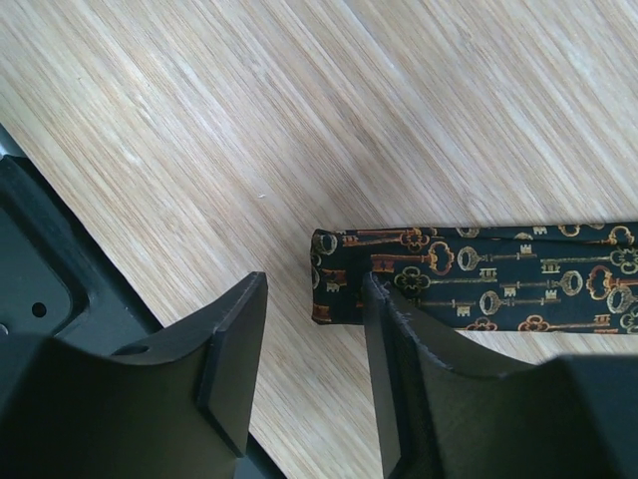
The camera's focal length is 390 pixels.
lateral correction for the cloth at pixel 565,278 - Right
